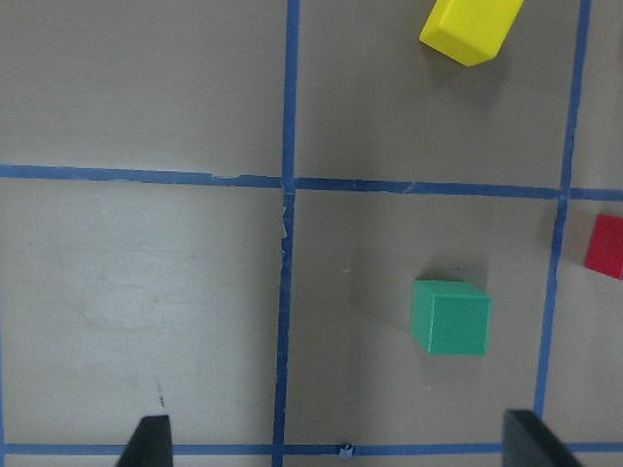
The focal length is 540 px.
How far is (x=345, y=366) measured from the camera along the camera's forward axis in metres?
0.48

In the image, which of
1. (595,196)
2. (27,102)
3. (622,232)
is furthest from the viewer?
(595,196)

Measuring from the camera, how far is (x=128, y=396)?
0.47 m

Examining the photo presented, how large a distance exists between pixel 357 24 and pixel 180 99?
6.10 inches

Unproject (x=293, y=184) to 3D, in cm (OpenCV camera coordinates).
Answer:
(-1.5, -4.1, 45.3)

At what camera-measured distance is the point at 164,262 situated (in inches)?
17.73

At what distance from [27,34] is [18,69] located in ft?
0.09

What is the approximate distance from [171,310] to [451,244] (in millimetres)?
247

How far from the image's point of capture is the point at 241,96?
0.44 meters

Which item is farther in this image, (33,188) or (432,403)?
(432,403)

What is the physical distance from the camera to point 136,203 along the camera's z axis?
440 millimetres

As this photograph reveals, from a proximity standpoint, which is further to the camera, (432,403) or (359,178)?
(432,403)

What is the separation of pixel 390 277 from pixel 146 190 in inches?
8.63

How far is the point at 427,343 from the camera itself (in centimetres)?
43.9

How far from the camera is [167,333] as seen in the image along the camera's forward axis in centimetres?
46.0

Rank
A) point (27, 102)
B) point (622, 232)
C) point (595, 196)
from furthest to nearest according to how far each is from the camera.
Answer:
point (595, 196) > point (622, 232) > point (27, 102)

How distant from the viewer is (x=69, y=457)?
0.47 meters

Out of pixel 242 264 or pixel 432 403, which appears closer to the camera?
pixel 242 264

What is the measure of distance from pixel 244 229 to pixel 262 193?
0.111ft

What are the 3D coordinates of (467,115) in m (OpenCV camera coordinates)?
(0.131, -0.099, 0.462)

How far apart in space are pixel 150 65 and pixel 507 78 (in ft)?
0.96

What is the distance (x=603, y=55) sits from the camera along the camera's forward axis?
0.47 m

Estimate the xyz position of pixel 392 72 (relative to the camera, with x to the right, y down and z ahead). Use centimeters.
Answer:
(6.6, -13.3, 44.9)
